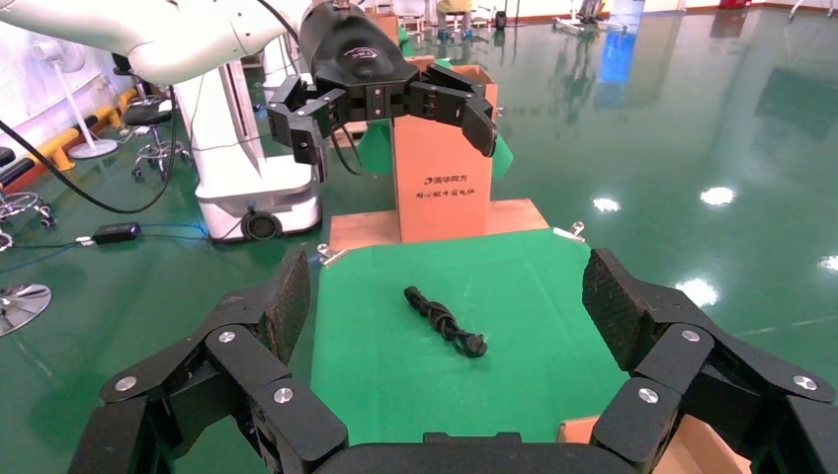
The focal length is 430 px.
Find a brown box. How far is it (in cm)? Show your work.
Position in the image: (444, 170)
Endpoints: (396, 179), (490, 174)
Apparent span = sqrt((490 - 396)^2 + (179 - 174)^2) = 94 px
Real span ≈ 21.0 cm
Distance from the camera = focal length * real span / apparent span = 430 * 21.0 / 94 = 96.1 cm
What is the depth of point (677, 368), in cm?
8.8
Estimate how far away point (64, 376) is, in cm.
72.0
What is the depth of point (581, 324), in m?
0.75
